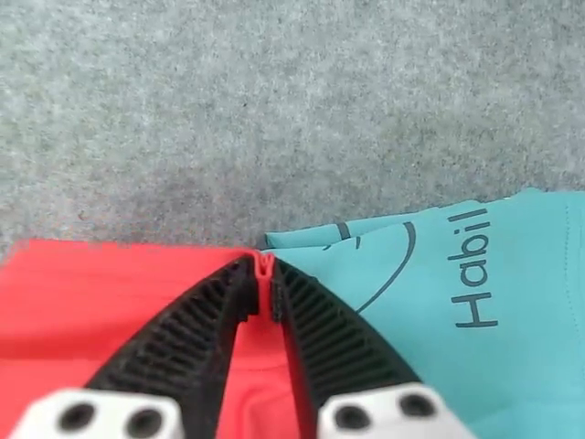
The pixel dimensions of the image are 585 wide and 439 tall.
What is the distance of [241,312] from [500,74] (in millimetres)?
181

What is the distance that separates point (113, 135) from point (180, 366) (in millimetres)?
139

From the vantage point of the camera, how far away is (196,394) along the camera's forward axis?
0.08 metres

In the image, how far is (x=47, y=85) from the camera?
0.19 meters

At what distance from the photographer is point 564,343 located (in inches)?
7.76

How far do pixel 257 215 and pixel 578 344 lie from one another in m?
0.17

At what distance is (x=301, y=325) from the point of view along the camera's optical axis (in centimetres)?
10.3

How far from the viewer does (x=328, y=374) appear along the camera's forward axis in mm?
87

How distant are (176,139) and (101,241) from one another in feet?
0.20

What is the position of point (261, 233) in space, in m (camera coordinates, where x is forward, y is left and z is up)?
(0.202, 0.013, -0.009)

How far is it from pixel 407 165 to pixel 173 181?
0.377ft

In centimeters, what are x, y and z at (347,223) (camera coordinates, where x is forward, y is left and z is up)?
(19.8, -2.8, -0.4)

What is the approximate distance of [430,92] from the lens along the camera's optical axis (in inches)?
8.21

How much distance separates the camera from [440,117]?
209 millimetres

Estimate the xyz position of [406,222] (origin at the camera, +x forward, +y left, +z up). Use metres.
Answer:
(0.189, -0.054, -0.004)

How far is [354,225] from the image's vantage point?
196 millimetres

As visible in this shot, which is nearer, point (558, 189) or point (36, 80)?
point (36, 80)

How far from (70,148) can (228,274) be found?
4.59 inches

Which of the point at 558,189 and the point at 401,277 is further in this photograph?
the point at 558,189

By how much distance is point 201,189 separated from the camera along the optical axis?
19.8cm
